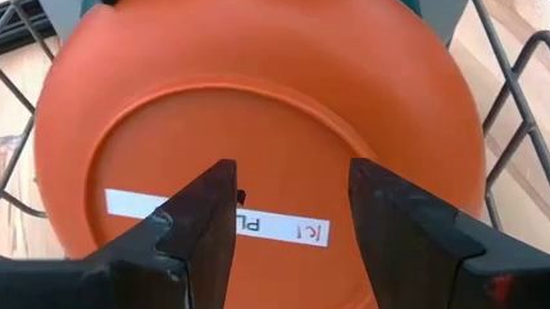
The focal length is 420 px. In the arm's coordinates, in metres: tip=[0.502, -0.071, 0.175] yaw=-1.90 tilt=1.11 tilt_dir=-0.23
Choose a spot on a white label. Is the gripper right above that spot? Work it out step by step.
White label: at (283, 227)
Spot straight below the gripper: (325, 275)
Error right in the picture: about -0.012 m
Error up in the picture: about 0.012 m
Picture right, in the arm's axes = (cos(yaw), sin(yaw)) = (cos(-1.90), sin(-1.90)) = (-0.323, -0.946)
Picture up, in the arm's axes = (-sin(yaw), cos(yaw)) = (0.946, -0.323)
Move = error right * picture right + error up * picture up = -0.012 * (-0.323, -0.946) + 0.012 * (0.946, -0.323) = (0.015, 0.007) m
Goal = tip + move = (0.502, -0.071) + (0.015, 0.007) = (0.517, -0.064) m
Distance to move = sqrt(0.015^2 + 0.007^2) = 0.017 m
Lined up (within 0.02 m)? 0.017 < 0.02, so yes
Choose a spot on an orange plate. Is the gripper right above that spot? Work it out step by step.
Orange plate: at (258, 114)
Spot straight below the gripper: (325, 275)
Error right in the picture: about -0.014 m
Error up in the picture: about 0.031 m
Picture right, in the arm's axes = (cos(yaw), sin(yaw)) = (cos(-1.90), sin(-1.90)) = (-0.323, -0.946)
Picture up, in the arm's axes = (-sin(yaw), cos(yaw)) = (0.946, -0.323)
Move = error right * picture right + error up * picture up = -0.014 * (-0.323, -0.946) + 0.031 * (0.946, -0.323) = (0.034, 0.003) m
Goal = tip + move = (0.502, -0.071) + (0.034, 0.003) = (0.536, -0.068) m
Distance to move = sqrt(0.034^2 + 0.003^2) = 0.034 m
Lined up (within 0.02 m)? 0.034 >= 0.02, so no
